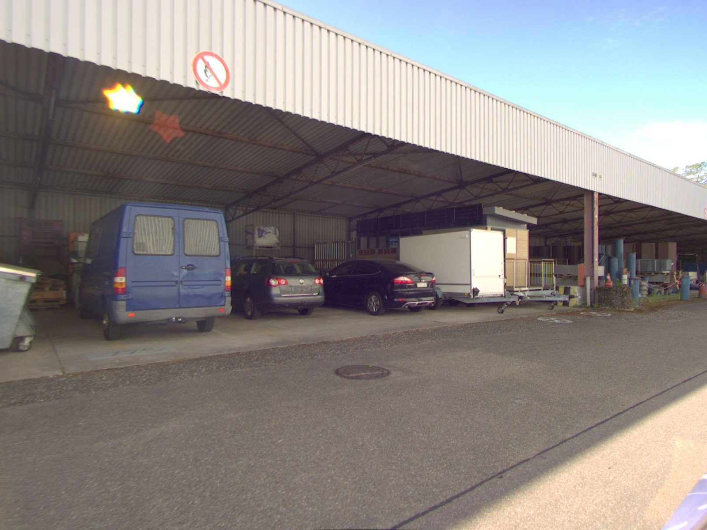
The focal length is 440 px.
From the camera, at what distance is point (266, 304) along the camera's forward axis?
10282 millimetres

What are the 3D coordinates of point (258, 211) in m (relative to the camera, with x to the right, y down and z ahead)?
(-4.90, -2.66, 22.71)

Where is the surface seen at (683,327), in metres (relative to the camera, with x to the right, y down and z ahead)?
(7.69, 1.41, 10.04)

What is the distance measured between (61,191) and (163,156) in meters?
6.23

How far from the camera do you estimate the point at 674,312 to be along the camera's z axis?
12985 mm

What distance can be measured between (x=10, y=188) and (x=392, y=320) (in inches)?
615

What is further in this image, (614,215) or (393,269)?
(614,215)

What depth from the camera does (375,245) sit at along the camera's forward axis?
68.1ft

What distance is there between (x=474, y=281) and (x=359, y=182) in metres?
8.27

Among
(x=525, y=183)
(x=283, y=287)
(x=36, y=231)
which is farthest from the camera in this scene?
(x=525, y=183)

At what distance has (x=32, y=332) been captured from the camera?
7765 mm

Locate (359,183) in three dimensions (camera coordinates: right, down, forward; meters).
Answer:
(0.27, -3.43, 19.25)

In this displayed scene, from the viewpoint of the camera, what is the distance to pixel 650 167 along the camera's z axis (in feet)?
57.8

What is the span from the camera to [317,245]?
77.8 ft

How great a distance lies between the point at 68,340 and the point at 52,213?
12400 mm

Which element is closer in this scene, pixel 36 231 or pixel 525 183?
pixel 36 231

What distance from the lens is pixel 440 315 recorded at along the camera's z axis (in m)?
11.5

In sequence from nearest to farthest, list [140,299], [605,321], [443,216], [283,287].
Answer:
[140,299], [283,287], [605,321], [443,216]

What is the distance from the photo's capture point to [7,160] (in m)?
14.3

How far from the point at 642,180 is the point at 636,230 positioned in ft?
93.4

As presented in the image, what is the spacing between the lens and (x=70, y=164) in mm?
15112

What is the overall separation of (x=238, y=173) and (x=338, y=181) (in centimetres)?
416

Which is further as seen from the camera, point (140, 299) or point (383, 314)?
point (383, 314)
